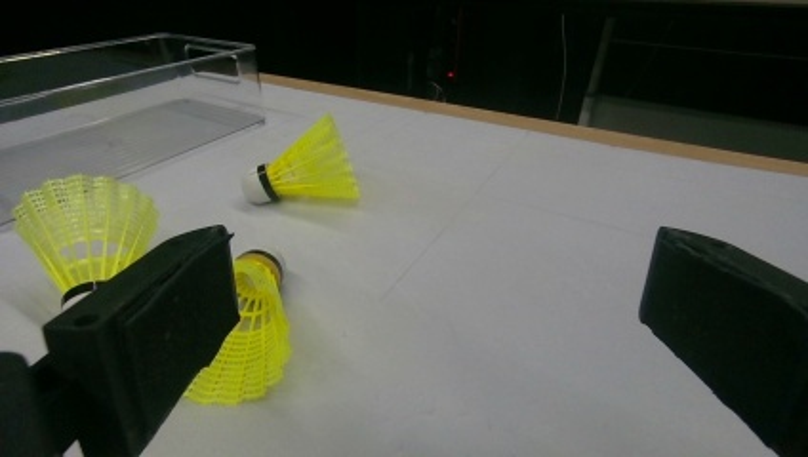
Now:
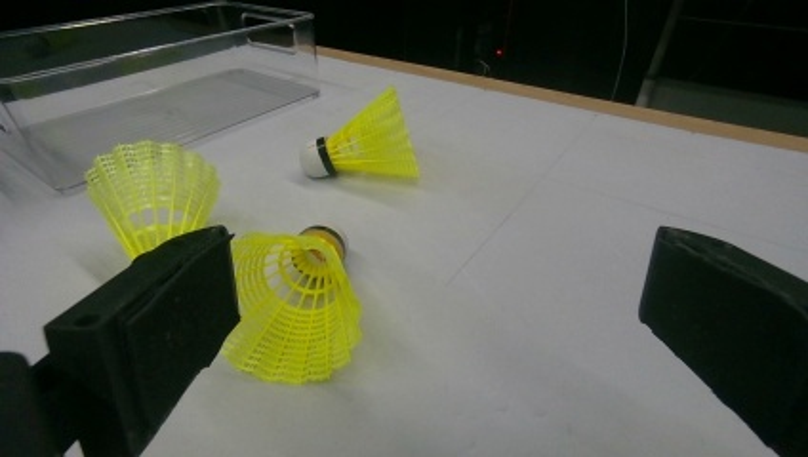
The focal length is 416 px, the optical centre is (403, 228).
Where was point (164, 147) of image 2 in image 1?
[97, 180]
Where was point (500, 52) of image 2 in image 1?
[451, 74]
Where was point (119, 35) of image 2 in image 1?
[54, 68]
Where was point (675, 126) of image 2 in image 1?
[598, 141]
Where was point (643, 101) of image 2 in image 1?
[585, 118]
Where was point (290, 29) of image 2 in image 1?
[233, 60]
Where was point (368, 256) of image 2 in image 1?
[307, 276]
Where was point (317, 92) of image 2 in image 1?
[263, 120]
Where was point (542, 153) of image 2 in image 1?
[476, 171]
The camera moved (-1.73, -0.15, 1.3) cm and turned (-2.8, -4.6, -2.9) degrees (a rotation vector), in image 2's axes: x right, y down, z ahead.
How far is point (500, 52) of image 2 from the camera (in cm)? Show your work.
Match in image 1: (451, 74)
Lens distortion: small
With the camera's turn undone = (451, 74) rotated by (2.8, 4.6, 2.9) degrees = (495, 52)
Parallax in x = 495 - 500 = -5 px, too small to triangulate
Depth by eye ≈ 169.2 cm
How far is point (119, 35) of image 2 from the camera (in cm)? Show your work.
Match in image 1: (54, 68)
Lens distortion: small
With the camera's turn undone = (54, 68) rotated by (2.8, 4.6, 2.9) degrees = (110, 39)
Parallax in x = 110 - 119 = -9 px, too small to triangulate
Depth by eye ≈ 39.6 cm
